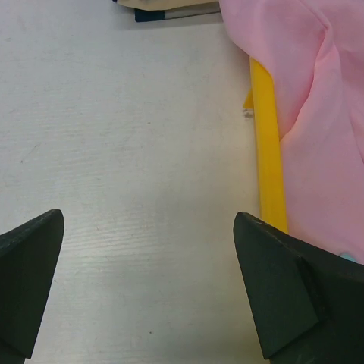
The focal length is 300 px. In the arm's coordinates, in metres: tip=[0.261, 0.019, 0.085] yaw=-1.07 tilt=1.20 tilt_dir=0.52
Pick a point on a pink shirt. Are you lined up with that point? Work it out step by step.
Pink shirt: pixel (338, 114)
Spot straight below the gripper: (156, 241)
Offset right in the image ≈ 0.139 m
Offset up in the image ≈ 0.089 m
Image right, in the arm's axes = (cos(yaw), sin(yaw)) = (cos(-1.07), sin(-1.07)) = (0.480, -0.877)
Image up, in the arm's axes = (-sin(yaw), cos(yaw)) = (0.877, 0.480)
Move = offset right × image right + offset up × image up = 0.139 × (0.480, -0.877) + 0.089 × (0.877, 0.480) = (0.145, -0.079) m
Goal = tip + move = (0.261, 0.019) + (0.145, -0.079) = (0.406, -0.060) m
Distance to move = √(0.145² + (-0.079)²) = 0.165 m
Lined up (within 0.02 m)? 0.165 ≥ 0.02, so no
